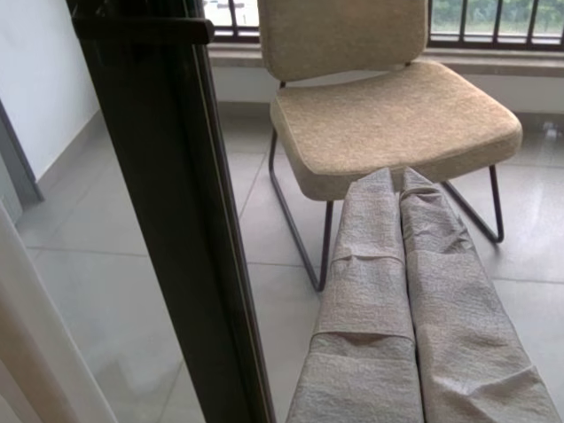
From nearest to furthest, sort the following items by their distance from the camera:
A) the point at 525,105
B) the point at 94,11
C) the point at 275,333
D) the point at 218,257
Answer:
the point at 94,11
the point at 218,257
the point at 275,333
the point at 525,105

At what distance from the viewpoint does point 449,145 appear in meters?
1.45

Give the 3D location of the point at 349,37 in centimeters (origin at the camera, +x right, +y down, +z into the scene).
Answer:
(20.7, -52.0, 174.9)

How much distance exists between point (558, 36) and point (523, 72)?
0.658 feet

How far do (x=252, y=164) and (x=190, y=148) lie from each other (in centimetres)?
151.4

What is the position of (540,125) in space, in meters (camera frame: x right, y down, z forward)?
(0.979, -0.324, 2.114)

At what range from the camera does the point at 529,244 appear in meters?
1.71

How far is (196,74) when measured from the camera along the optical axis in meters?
0.59

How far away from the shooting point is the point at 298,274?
1.72 m

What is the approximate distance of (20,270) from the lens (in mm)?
555

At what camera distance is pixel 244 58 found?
2299 millimetres

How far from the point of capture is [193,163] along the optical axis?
630 mm

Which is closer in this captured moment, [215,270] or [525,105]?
[215,270]

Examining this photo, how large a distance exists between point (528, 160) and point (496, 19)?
0.56 meters

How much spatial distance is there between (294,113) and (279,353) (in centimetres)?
65.9

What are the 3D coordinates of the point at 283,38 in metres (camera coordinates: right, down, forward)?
(0.008, -0.497, 1.704)

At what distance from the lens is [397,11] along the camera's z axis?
5.699 feet

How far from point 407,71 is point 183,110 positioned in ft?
4.44

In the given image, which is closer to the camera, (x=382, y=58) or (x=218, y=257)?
(x=218, y=257)

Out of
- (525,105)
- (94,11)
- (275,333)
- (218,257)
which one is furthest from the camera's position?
(525,105)

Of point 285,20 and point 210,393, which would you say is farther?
point 285,20

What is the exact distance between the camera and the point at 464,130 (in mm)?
1496

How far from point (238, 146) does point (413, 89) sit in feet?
2.45
